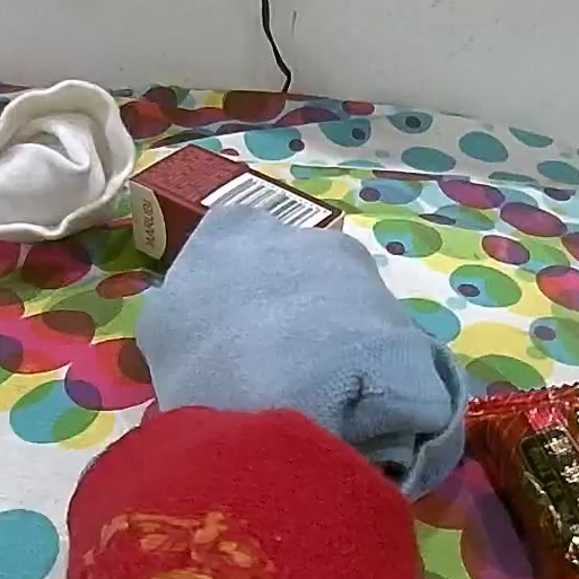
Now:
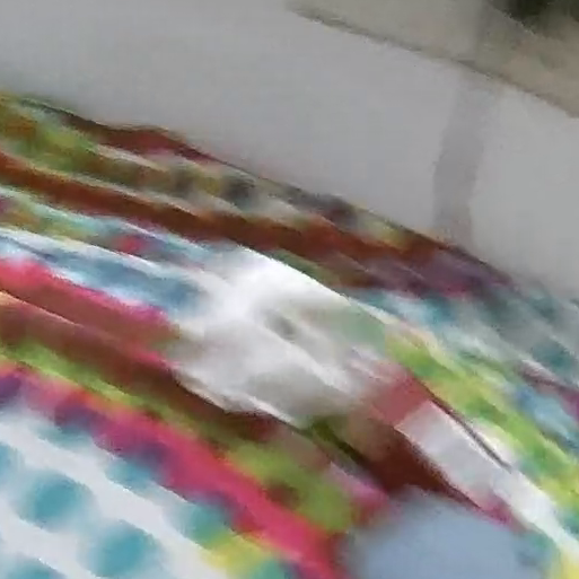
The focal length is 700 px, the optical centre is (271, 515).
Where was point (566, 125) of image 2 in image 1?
out of view
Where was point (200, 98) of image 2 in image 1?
out of view
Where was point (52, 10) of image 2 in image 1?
out of view
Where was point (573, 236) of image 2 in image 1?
[416, 41]
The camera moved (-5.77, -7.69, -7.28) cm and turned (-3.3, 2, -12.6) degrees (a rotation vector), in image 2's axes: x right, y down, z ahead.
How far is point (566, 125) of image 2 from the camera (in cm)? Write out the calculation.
In image 1: out of view, so can't triangulate
Depth by eye ≈ 30.5 cm
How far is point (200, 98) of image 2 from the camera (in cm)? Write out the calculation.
In image 1: out of view, so can't triangulate
Depth by eye ≈ 34.9 cm
